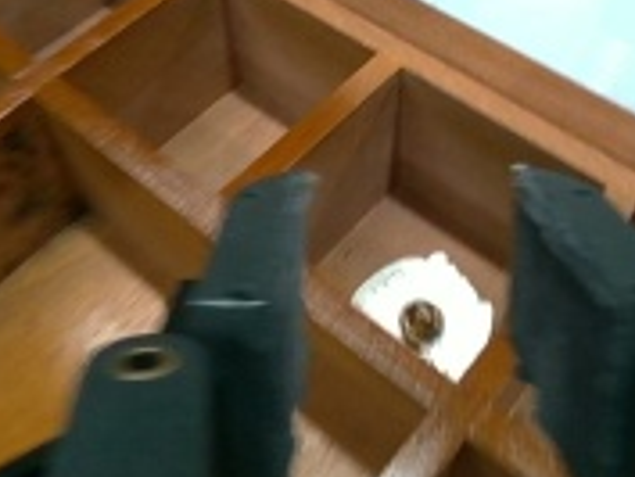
Operator: am i right that pixel <493, 432> is further from camera than pixel <417, 102>
Return a boolean.
Robot: False
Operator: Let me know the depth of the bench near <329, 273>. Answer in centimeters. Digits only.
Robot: Not in the image.
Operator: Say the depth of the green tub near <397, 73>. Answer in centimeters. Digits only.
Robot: Not in view.
Operator: At which pixel can you see a wooden box, and how far away, in centimeters?
Robot: <30, 224>, 21.5 centimetres
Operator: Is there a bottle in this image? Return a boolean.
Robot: False
